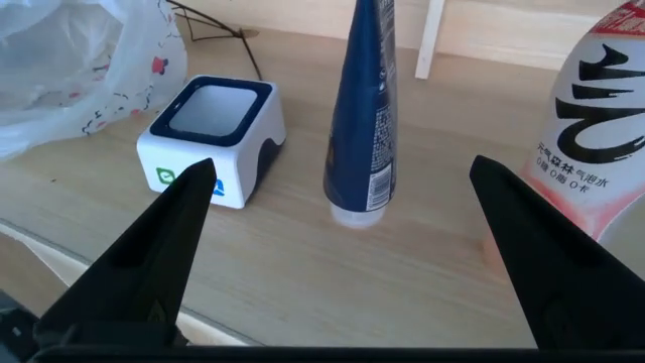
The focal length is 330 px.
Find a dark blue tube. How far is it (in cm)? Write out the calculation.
Location: (364, 111)
Edge pixels: (333, 112), (397, 114)
Size in the image = √((397 - 333)² + (114 - 112)²) = 64 px
Real size ≈ 3.8 cm
Distance from the camera = focal length × real size / size in the image = 330 × 3.8 / 64 = 19.6 cm
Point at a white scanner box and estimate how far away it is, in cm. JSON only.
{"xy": [215, 141], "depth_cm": 26.5}
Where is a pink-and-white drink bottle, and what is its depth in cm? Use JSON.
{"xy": [595, 151], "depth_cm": 15.2}
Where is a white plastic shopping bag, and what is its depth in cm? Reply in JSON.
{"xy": [70, 61], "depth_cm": 49.1}
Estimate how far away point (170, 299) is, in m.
0.084
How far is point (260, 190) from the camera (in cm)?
30.8
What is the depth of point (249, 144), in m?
0.271
